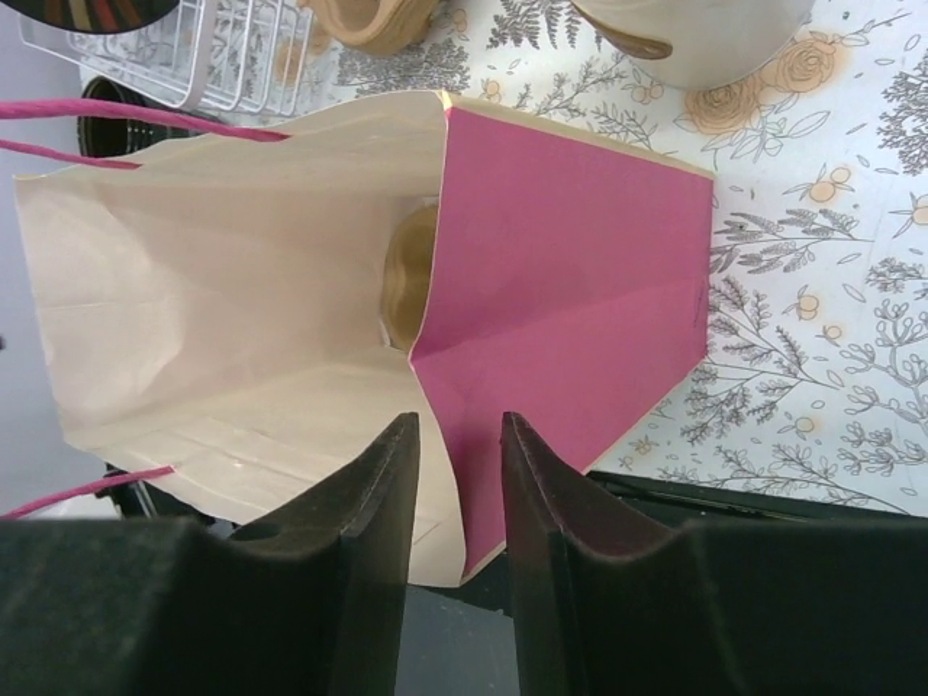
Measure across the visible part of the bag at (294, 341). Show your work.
Physical span ≈ 32.8 cm
Edges: (46, 348), (705, 331)
Apparent span = √((705 − 46)² + (348 − 331)²) = 659 px
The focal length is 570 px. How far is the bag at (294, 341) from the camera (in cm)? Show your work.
Distance = focal length × physical span / apparent span = 570 × 32.8 / 659 = 28.4 cm
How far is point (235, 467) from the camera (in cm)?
23.1
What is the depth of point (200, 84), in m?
0.377
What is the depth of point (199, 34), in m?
0.362
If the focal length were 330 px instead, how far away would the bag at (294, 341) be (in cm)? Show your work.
Distance = focal length × physical span / apparent span = 330 × 32.8 / 659 = 16.4 cm
